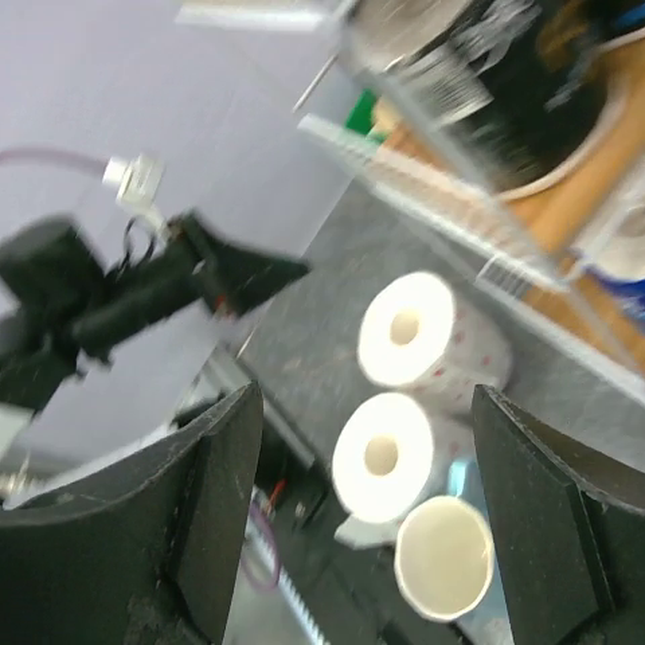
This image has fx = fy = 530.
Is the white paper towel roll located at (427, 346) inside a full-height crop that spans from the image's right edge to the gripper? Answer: yes
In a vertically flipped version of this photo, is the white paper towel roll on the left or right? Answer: right
